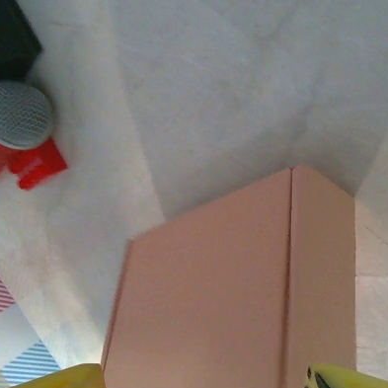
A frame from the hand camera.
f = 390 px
> State the distance between the gripper fingertips and the paper box @ (222, 307). I need it in cm. A rough figure will do.
approx. 8 centimetres
